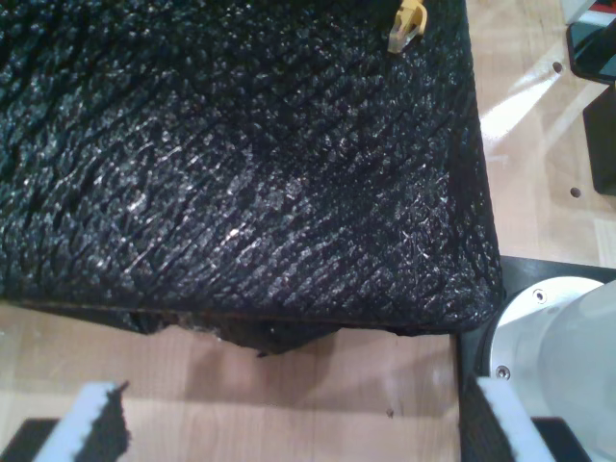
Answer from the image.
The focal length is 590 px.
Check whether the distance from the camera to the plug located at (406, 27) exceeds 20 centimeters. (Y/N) Y
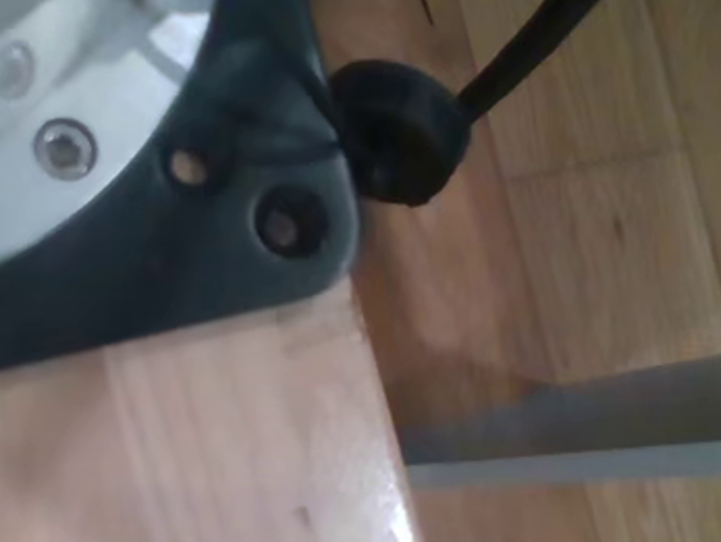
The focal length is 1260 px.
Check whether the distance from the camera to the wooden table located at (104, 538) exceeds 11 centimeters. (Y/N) Y
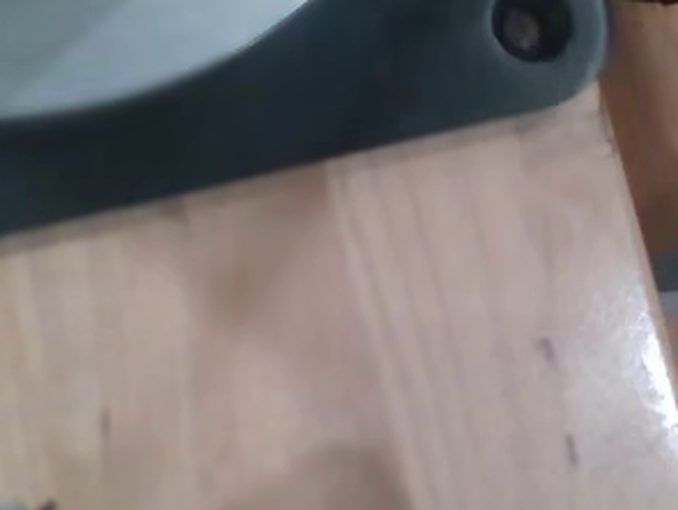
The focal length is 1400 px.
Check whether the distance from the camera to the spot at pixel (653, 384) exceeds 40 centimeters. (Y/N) N
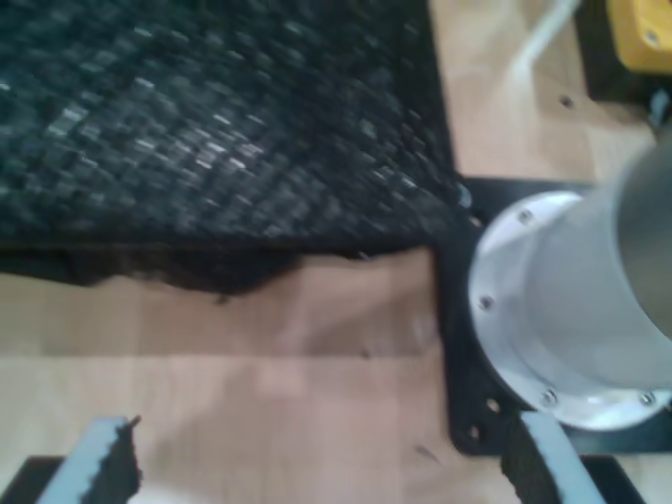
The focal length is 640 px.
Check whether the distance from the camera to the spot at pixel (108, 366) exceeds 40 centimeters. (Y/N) N
